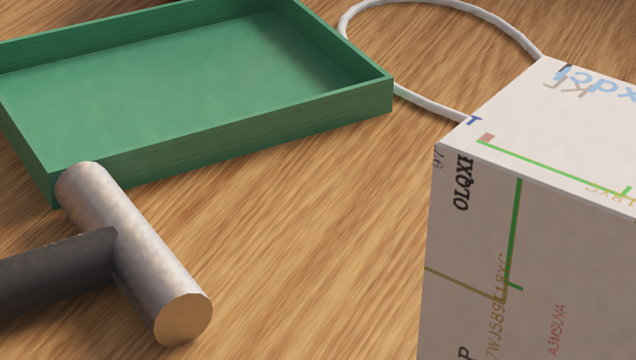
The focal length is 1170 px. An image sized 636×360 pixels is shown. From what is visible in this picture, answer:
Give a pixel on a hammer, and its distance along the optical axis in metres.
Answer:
(106,262), 0.498 metres

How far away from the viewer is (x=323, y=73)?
0.666 m

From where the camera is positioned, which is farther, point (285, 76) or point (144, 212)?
point (285, 76)

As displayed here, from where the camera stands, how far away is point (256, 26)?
0.713m

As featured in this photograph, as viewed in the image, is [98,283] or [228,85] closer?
[98,283]

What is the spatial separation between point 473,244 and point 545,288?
22 millimetres

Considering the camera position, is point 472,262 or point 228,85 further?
point 228,85

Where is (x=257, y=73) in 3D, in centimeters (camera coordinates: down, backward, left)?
(-6.1, -66.6, 3.4)

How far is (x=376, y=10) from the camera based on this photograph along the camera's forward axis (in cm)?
73.9

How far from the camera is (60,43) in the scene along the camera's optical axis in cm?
66.9

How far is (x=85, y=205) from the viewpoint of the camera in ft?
1.720

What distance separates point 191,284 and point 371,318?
0.259ft

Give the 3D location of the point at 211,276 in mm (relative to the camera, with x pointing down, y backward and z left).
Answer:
(43, -521, 47)

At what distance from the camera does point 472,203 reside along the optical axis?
30.3 cm

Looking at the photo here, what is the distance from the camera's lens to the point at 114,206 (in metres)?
0.518

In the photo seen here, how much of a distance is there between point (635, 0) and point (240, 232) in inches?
13.75

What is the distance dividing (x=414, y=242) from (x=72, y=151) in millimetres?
183

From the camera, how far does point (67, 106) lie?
632 millimetres
